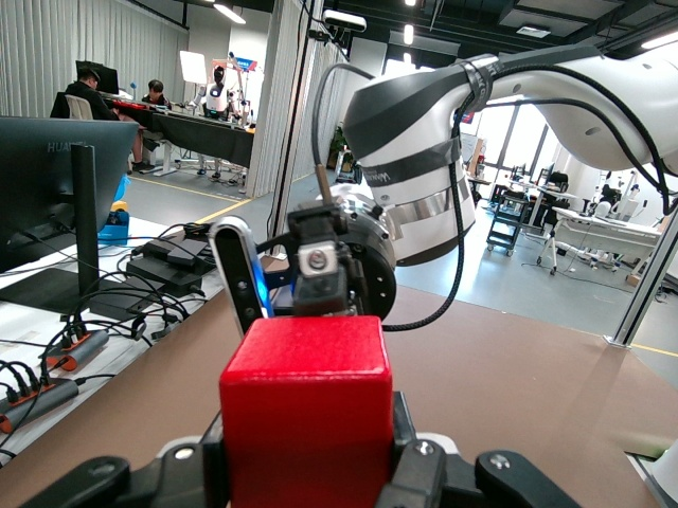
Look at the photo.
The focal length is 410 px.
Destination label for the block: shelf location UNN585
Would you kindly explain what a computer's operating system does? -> It manages the computer's hardware and lets other programs run on it.
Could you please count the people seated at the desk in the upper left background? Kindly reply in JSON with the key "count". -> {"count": 2}
Is the red block at pixel [305, 407] located more distant from the camera compared to the spot at [197, 300]? Reply YES or NO. -> NO.
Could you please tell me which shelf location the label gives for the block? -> The label gives shelf location UNN585.
How long would a straight line from the red block at pixel [305, 407] to the spot at [591, 95] be in meters? Digits only. -> 0.423
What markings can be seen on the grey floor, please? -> Yellow lines
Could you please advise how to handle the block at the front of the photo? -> Grip it evenly on opposite sides and set it down gently on a flat, clear surface.
